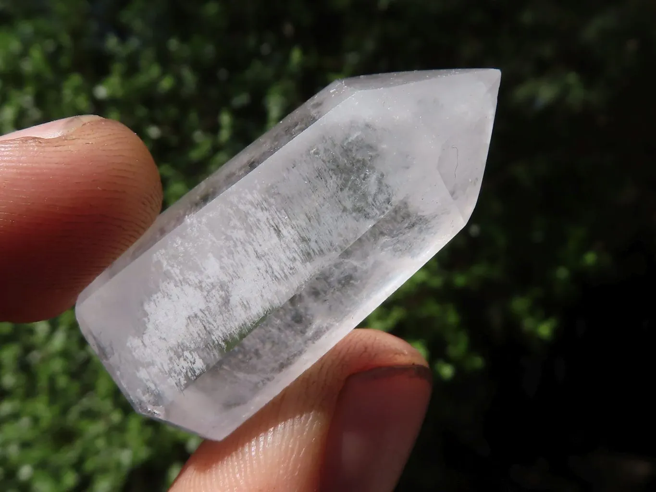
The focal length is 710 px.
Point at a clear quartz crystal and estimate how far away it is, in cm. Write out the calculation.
Location: (289, 246)
Edge pixels: (118, 384), (499, 75)
Apparent span = sqrt((499 - 118)**2 + (384 - 75)**2) = 491 px
True span ~ 4.2 cm
Distance from the camera = focal length * true span / apparent span = 710 * 4.2 / 491 = 6.1 cm
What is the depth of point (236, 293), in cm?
6.0
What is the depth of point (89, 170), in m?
0.07
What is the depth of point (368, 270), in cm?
6.2
